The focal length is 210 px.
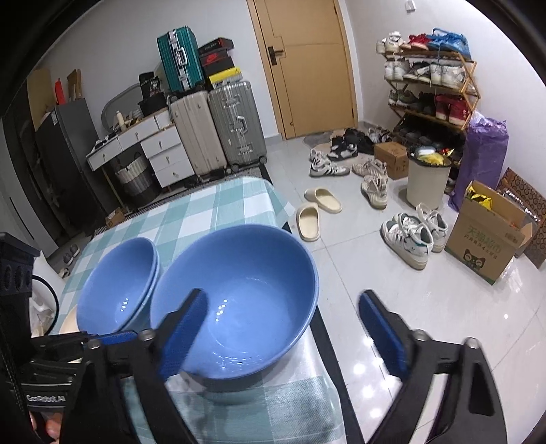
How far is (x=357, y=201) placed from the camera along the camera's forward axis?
4.438 feet

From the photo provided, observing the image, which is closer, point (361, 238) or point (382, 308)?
point (382, 308)

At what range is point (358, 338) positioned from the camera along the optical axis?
73.4 centimetres

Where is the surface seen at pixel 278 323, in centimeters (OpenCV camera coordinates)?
(-0.5, 11.9, 26.6)

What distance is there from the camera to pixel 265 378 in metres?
0.230

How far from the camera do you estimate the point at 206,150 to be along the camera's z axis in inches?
76.68

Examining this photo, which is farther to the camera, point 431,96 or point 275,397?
point 431,96

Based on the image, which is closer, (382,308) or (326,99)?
(382,308)

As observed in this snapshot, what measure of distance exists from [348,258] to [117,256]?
98.8 cm

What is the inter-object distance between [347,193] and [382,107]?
1781 mm

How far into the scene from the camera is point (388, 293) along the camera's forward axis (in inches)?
33.36

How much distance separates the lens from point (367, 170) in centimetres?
148.7

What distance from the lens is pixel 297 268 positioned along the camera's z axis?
26.3 centimetres

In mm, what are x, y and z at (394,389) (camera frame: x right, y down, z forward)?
(414, 569, 530)

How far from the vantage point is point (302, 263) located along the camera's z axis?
0.251m

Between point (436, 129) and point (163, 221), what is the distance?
196.6cm

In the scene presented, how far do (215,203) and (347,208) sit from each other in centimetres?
96.8

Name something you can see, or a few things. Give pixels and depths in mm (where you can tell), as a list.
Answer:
- cream plate [68,321]
- blue bowl [235,297]: 302 mm
- cardboard box [485,239]
- table [222,202]: 575 mm
